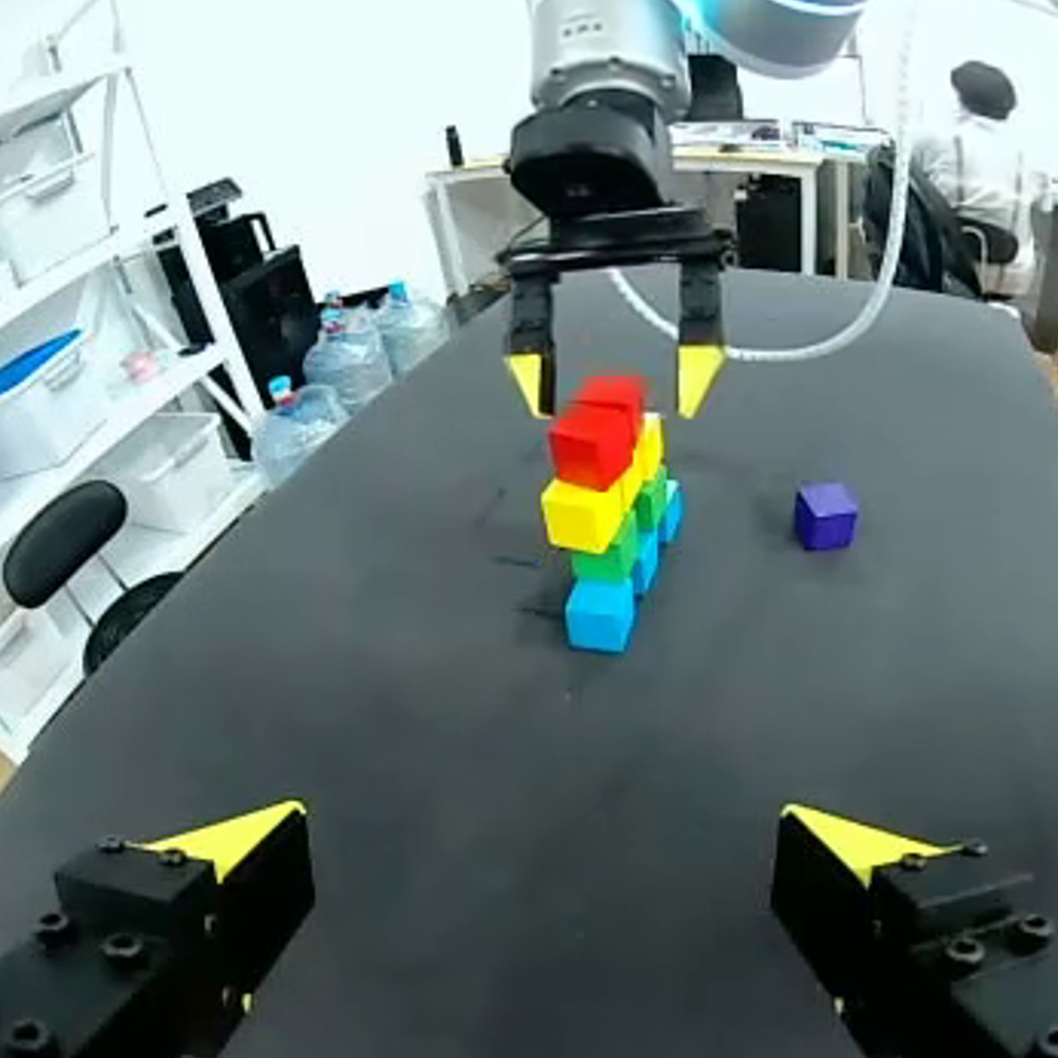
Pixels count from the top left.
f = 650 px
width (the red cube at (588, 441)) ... 0.040 m
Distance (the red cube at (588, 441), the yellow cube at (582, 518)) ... 0.038 m
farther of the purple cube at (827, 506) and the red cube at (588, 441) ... the purple cube
